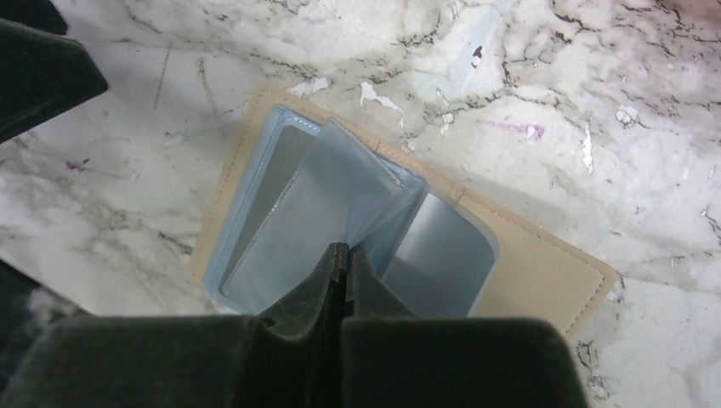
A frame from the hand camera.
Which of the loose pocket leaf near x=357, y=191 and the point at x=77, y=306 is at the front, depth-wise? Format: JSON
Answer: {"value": "loose pocket leaf near x=357, y=191"}
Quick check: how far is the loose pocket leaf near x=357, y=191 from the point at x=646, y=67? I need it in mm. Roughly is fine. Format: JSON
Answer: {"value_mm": 118}
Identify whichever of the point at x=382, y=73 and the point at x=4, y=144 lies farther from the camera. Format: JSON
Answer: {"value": "point at x=4, y=144"}
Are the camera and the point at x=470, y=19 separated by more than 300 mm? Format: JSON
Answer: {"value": false}
